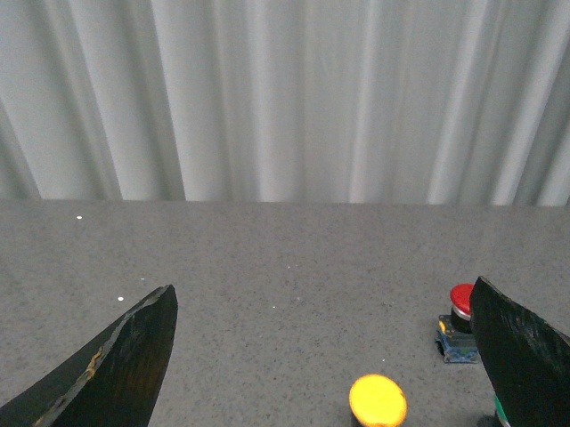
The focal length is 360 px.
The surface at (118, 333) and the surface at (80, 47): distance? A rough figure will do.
I'd say 615 millimeters.
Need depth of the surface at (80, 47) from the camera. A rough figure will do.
The surface at (80, 47) sits about 541 millimeters away.
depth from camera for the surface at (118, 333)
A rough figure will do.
I'd estimate 75 millimeters.
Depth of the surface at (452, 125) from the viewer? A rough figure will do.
It's 557 millimeters away.
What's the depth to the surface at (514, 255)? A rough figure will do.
Approximately 492 millimeters.
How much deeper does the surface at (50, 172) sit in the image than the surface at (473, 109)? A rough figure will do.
Roughly 102 millimeters farther from the camera.
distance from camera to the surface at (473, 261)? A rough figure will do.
The camera is 482 millimeters from the surface at (473, 261).
